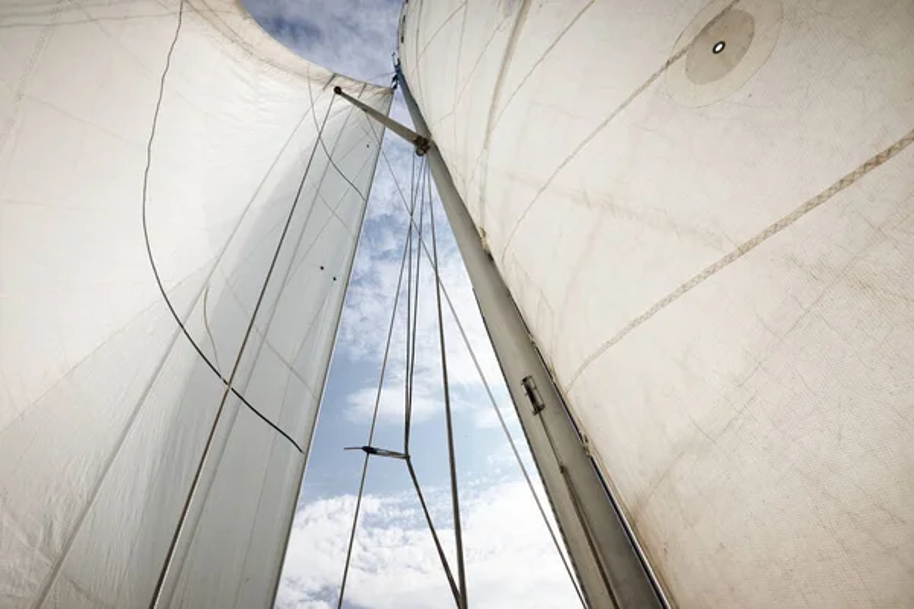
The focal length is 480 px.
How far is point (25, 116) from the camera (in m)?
2.459
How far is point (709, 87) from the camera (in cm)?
165.0
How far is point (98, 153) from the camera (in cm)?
286.3
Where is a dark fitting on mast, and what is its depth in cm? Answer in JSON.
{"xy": [389, 124], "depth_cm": 439.2}
